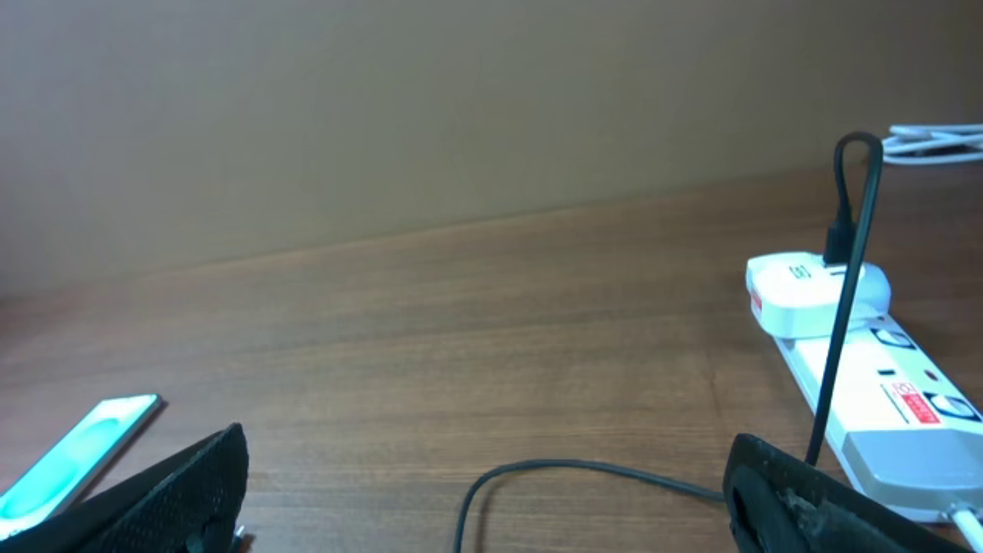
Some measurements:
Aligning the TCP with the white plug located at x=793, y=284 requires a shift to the right.
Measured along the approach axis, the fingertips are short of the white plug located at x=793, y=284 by twenty centimetres.
